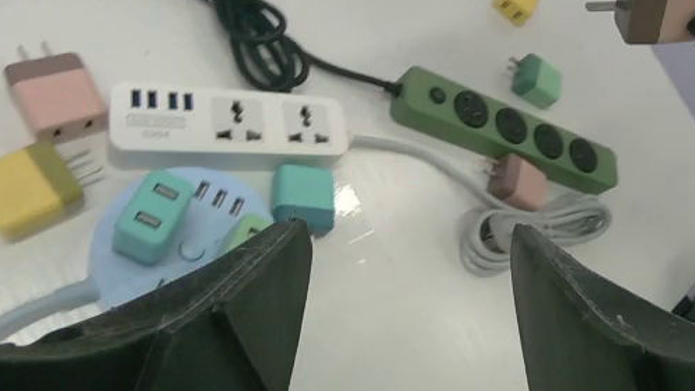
Q: If the teal charger located at 146,224 slides right in the image, does the sideways gap between it and the green power strip located at 433,105 get smaller?
A: yes
Q: Dragging both straight at the camera, does the teal charger located at 146,224 reach it after the yellow plug located at 517,0?
A: no
Q: Explaining to a person looking back at the camera: is the teal charger located at 146,224 on their right or left relative to the yellow plug located at 517,0?
A: right
Q: Which of the green power strip located at 433,105 or the teal charger located at 146,224 would a ball rolled straight from the camera at constant speed take longer to hit, if aimed at each in turn?
A: the green power strip
